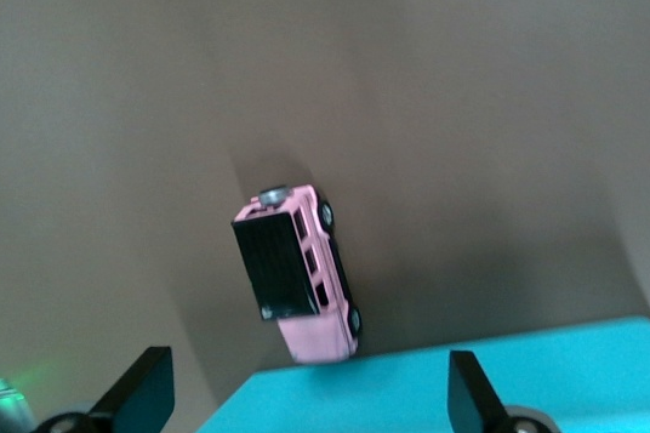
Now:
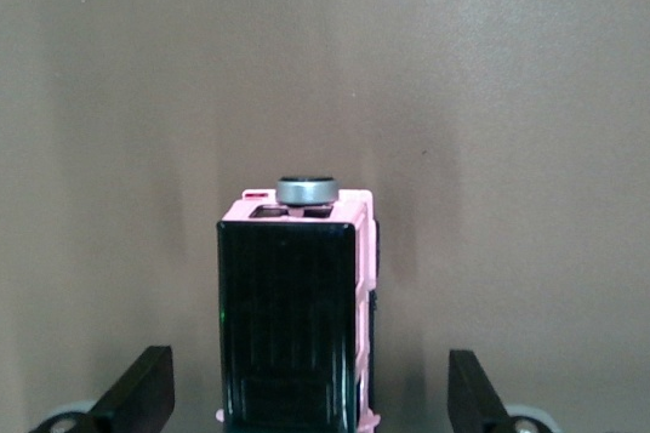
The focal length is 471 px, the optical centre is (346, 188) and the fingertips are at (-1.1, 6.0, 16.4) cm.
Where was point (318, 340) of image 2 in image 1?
[287, 268]
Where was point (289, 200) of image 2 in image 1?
[265, 203]
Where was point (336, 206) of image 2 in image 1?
[286, 201]
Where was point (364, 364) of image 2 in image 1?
[324, 275]
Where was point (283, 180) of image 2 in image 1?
[261, 192]
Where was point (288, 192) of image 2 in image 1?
[263, 199]
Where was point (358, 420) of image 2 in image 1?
[324, 304]
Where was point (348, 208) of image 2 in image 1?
[292, 200]
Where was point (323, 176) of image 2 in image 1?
[281, 184]
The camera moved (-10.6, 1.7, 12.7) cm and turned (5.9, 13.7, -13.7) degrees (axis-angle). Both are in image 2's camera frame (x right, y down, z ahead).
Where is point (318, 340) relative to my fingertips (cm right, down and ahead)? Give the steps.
Same point in image 1: (287, 268)
Lens distortion: small
Corrected for the turn = (287, 268) rotated by (-5.9, -13.7, 13.7) degrees = (139, 294)
Shift in x = 139 - 318 = -179 px
Pixels from centre = 139 - 346 = -207 px
Depth = (focal length * move right - pixels from centre * move ahead) / shift = (471 * (-10.6) - (-207) * 12.7) / (-179) = (-4992.6 - (-2628.9)) / (-179) = -2363.7 / (-179) = 13.2 cm
Right of the camera = (x - centre x) * depth / focal length = (318 - 346) * 13.2 / 471 = -0.8 cm
Down from the camera = (y - centre y) * depth / focal length = (340 - 188) * 13.2 / 471 = 4.3 cm
From the fingertips = (right, down, depth) - fingertips = (-0.8, 4.3, 13.2) - (-1.1, 6.0, 16.4) = (0.3, -1.7, -3.2) cm
Between the fingers? no
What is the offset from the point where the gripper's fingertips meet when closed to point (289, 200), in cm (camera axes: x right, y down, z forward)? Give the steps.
Same point in image 1: (265, 203)
Lens distortion: small
Corrected for the turn = (265, 203) rotated by (-5.9, -13.7, 13.7) degrees = (134, 219)
Shift in x = 134 - 289 = -155 px
Pixels from centre = 134 - 346 = -212 px
Depth = (focal length * move right - pixels from centre * move ahead) / shift = (471 * (-10.6) - (-212) * 12.7) / (-155) = (-4992.6 - (-2692.4)) / (-155) = -2300.2 / (-155) = 14.8 cm
Right of the camera = (x - centre x) * depth / focal length = (289 - 346) * 14.8 / 471 = -1.8 cm
Down from the camera = (y - centre y) * depth / focal length = (200 - 188) * 14.8 / 471 = 0.4 cm
From the fingertips = (right, down, depth) - fingertips = (-1.8, 0.4, 14.8) - (-1.1, 6.0, 16.4) = (-0.7, -5.6, -1.6) cm
Between the fingers? no
